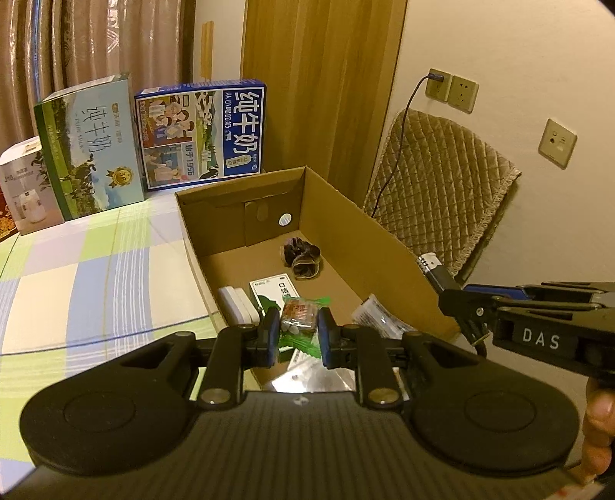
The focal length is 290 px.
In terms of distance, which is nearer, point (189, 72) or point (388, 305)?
point (388, 305)

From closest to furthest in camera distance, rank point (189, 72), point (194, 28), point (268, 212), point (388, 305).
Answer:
point (388, 305)
point (268, 212)
point (194, 28)
point (189, 72)

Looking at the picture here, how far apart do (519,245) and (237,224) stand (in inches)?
27.03

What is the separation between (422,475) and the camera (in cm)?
3.5

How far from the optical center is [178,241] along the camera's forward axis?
0.487m

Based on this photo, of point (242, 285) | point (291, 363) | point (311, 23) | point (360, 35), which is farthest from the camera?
point (360, 35)

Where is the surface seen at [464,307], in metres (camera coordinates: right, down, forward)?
(0.103, 0.040, 0.156)

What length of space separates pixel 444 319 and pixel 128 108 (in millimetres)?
609

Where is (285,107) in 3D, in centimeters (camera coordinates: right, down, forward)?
(-4.0, -36.8, 71.3)

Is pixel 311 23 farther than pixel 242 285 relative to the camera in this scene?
Yes

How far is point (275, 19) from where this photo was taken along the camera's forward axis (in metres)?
0.540

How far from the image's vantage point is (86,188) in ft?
1.549

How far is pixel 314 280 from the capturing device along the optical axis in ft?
1.477

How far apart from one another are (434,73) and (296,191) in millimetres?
599

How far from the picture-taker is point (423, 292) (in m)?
0.307

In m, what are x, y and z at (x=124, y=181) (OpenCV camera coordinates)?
(-0.371, -0.132, 0.515)

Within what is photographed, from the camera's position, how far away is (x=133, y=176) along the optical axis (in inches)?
20.50

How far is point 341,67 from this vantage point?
2.316 feet

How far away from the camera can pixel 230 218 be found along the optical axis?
0.438 m

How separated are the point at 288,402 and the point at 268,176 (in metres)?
0.398

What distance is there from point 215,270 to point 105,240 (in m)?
0.245

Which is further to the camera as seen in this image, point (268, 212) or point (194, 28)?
point (194, 28)

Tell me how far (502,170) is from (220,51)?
86.0cm
